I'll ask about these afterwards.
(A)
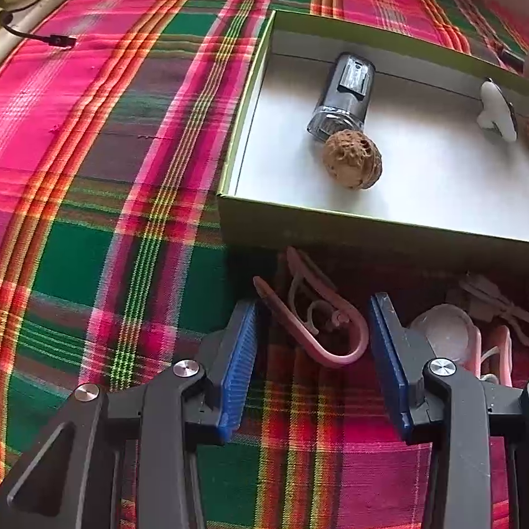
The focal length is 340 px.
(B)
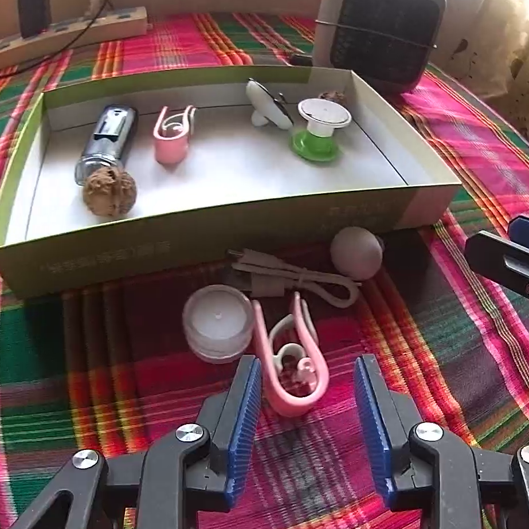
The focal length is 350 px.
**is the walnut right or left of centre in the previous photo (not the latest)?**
right

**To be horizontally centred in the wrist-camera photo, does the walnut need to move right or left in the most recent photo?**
right

